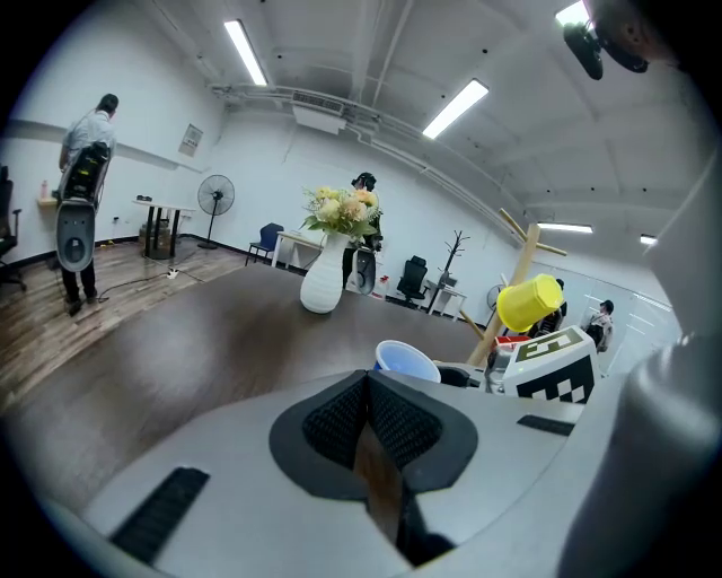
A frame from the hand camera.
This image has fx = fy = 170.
Judge whether the spot at pixel (394, 288) lies more than 2 m away from the camera. Yes or no?
=> Yes.
What distance is the spot at pixel (508, 185) from the camera at? A rough figure will do.
=> 2.9 m or so.
The spot at pixel (458, 161) vs the spot at pixel (229, 154): is the first one farther from the camera? Yes or no?
=> Yes.
